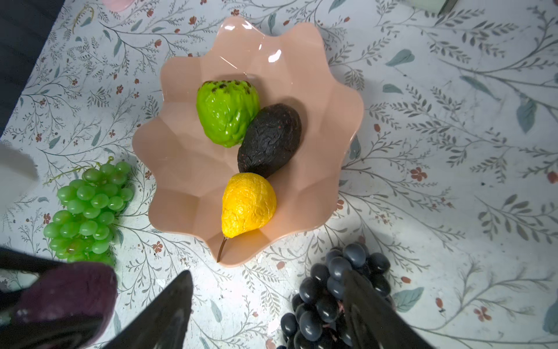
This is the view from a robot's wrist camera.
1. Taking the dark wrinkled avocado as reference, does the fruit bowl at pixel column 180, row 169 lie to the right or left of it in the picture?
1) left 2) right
1
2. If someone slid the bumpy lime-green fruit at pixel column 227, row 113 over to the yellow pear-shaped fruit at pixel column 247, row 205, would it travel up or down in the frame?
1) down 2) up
1
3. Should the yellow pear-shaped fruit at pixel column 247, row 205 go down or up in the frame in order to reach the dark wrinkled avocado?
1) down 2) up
2
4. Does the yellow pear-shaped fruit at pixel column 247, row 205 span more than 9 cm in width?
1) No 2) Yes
1
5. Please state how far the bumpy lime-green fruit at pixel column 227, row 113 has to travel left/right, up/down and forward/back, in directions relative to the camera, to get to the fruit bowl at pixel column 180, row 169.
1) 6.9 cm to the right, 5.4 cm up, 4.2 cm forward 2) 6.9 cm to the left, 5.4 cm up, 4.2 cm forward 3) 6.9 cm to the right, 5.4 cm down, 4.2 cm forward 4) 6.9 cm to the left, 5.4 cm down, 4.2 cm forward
4
